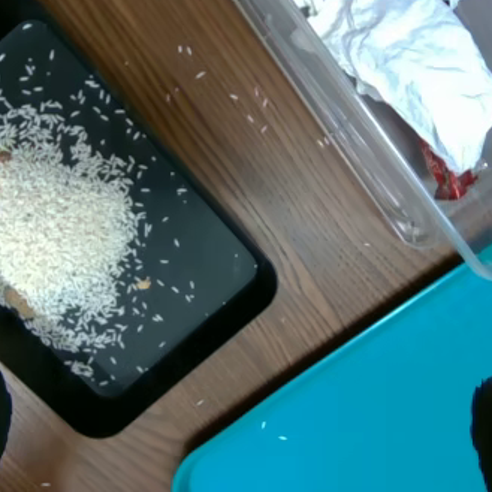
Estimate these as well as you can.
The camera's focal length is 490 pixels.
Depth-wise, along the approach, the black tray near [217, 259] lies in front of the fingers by 252 mm.
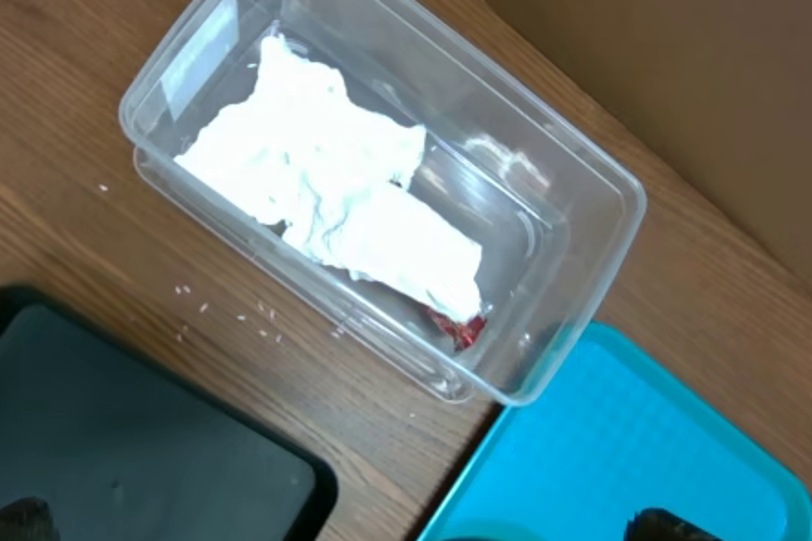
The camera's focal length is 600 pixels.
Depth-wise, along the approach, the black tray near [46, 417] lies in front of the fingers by 270 mm.
